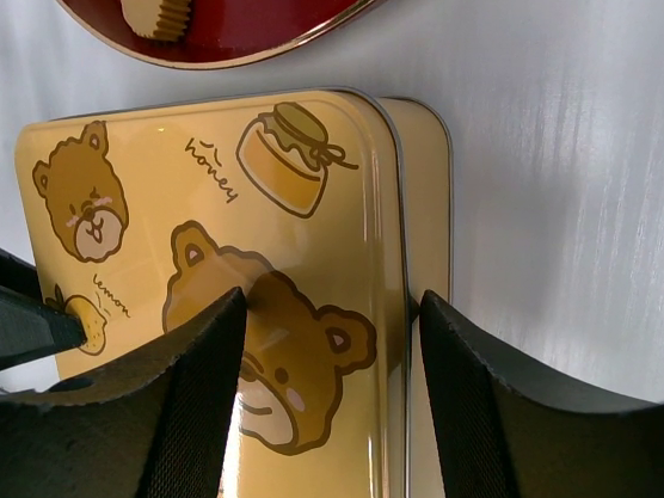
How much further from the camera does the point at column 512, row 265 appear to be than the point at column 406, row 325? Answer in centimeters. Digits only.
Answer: 2.5
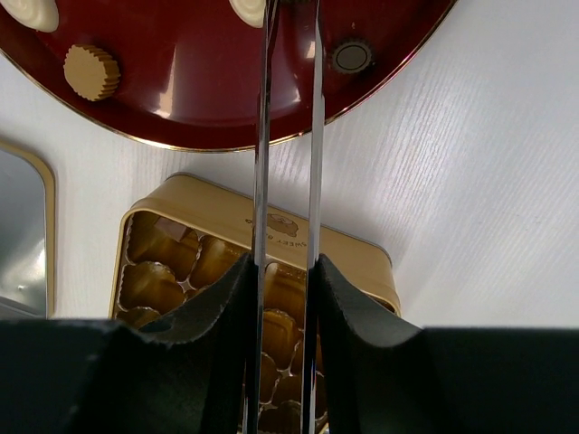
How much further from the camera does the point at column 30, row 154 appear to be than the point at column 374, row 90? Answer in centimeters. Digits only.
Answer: 7.3
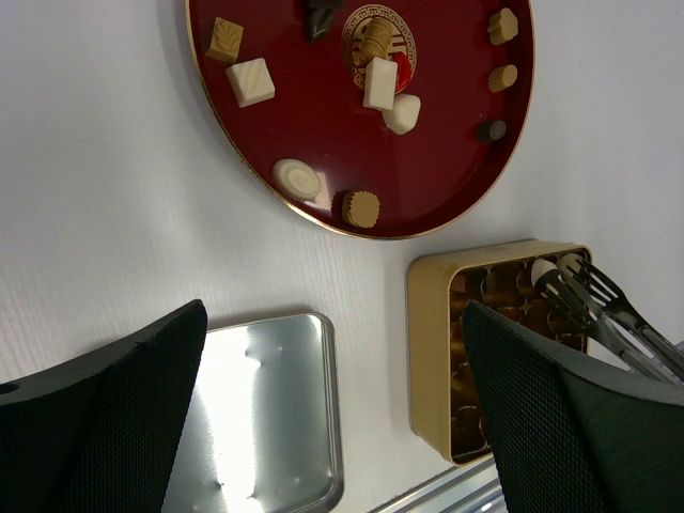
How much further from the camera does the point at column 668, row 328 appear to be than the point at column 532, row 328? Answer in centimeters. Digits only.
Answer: 19.4
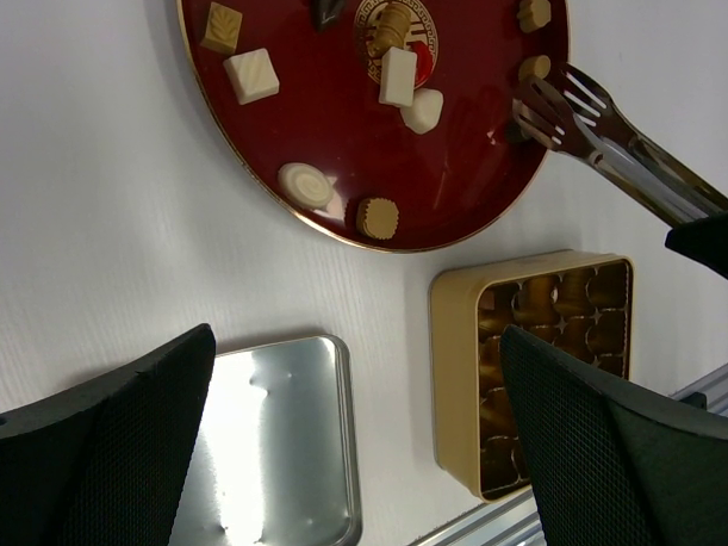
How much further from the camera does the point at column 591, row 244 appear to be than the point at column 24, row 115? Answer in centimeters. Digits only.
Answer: 21.6
